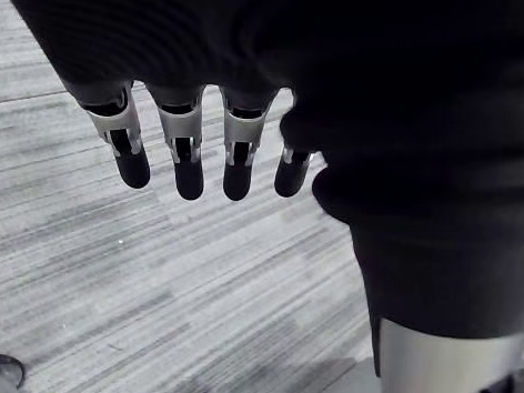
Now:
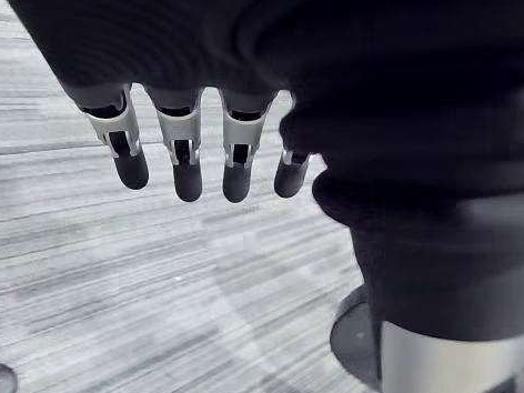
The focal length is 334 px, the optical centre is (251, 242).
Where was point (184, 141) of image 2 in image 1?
on the gripper
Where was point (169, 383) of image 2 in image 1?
[113, 354]
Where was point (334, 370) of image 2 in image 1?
[311, 323]
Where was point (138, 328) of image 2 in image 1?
[72, 298]
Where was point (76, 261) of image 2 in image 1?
out of view
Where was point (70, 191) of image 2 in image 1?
out of view
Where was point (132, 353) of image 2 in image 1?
[68, 326]
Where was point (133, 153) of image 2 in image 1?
on the gripper
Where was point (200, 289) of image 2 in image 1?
[145, 251]
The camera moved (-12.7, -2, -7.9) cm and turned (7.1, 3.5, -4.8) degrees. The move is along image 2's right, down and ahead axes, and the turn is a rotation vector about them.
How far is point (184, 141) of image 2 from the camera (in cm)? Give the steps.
In image 1: it moves with the camera, so can't triangulate
Depth by eye ≈ 15.1 cm
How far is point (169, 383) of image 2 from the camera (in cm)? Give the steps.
In image 1: (113, 354)
Lens distortion: small
Without the rotation = (113, 354) rotated by (-7.1, -3.5, 4.8) degrees = (69, 392)
Parallax in x = 69 - 169 = -100 px
Pixels from centre = 69 - 251 = -182 px
Depth = (focal length × move right - pixels from centre × move ahead) / parallax = (334 × (-12.7) - (-182) × (-7.9)) / (-100) = (-4241.8 - 1437.8) / (-100) = -5679.6 / (-100) = 56.8 cm
